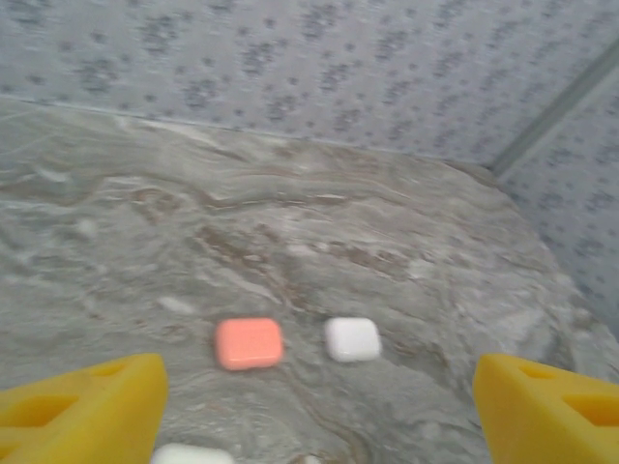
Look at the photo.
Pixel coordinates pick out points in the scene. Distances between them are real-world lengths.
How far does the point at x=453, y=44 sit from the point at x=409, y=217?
Around 25.4 cm.

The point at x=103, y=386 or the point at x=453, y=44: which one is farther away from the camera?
The point at x=453, y=44.

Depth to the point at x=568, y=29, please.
Around 58.2 cm.

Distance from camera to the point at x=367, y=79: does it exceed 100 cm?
No.

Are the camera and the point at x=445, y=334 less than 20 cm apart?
No.

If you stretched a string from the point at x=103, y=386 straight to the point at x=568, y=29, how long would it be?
Around 75.8 cm.

